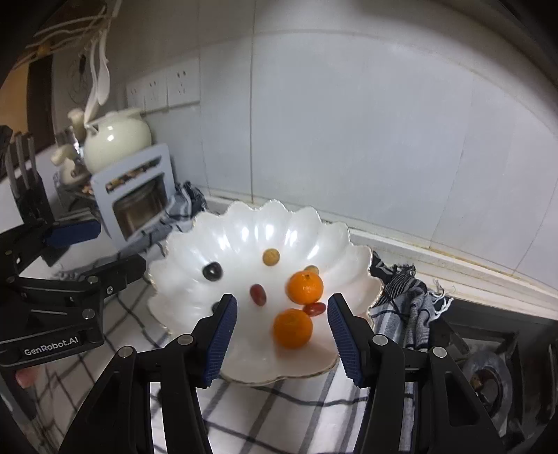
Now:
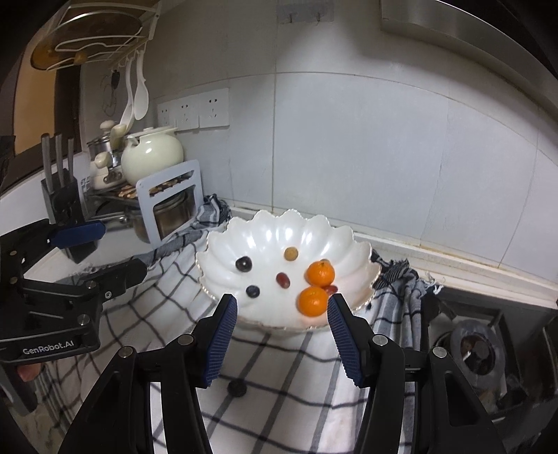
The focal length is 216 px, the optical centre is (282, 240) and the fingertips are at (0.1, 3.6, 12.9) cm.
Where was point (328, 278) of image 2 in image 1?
[314, 294]
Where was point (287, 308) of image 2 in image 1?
[261, 336]
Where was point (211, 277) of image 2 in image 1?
[167, 292]
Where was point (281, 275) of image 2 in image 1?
[257, 287]
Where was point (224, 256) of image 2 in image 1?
[189, 261]
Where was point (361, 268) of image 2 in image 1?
[357, 280]
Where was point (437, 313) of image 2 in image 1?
[447, 344]
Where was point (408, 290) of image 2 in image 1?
[414, 311]
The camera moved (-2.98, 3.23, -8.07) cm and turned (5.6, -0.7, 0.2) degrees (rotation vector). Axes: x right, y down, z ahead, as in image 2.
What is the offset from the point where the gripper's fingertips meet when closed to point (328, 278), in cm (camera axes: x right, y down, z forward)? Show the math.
Match in image 1: (314, 294)
Lens distortion: small
Corrected for the turn = (314, 294) rotated by (-5.6, 0.7, -0.2) degrees = (318, 317)
Shift in y = 317 - 278 = 39 px
Pixels from centre = 317 - 240 = 77 px
Depth = (focal length * move down - pixels from centre * move ahead) / shift = (216 * 3.23 - 77 * (-8.07)) / 39 = (697.68 - (-621.39)) / 39 = 1319.07 / 39 = 33.8 cm
Right of the camera ≈ 7.5 cm
Down from the camera ≈ 6.1 cm
From the fingertips = (right, down, depth) - fingertips = (7.5, 6.1, 33.8) - (0.1, 3.6, 12.9) = (7.4, 2.5, 20.9) cm
Between the fingers? no
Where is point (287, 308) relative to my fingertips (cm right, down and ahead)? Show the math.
Match in image 1: (261, 336)
Lens distortion: small
Corrected for the turn = (261, 336) rotated by (-5.6, 0.7, -0.2) degrees = (263, 362)
Shift in y = 362 - 308 = 54 px
Pixels from centre = 362 - 240 = 122 px
Depth = (focal length * move down - pixels from centre * move ahead) / shift = (216 * 3.23 - 122 * (-8.07)) / 54 = (697.68 - (-984.54)) / 54 = 1682.22 / 54 = 31.2 cm
Right of the camera ≈ 0.8 cm
Down from the camera ≈ 10.2 cm
From the fingertips = (right, down, depth) - fingertips = (0.8, 10.2, 31.2) - (0.1, 3.6, 12.9) = (0.7, 6.6, 18.3) cm
Between the fingers? no
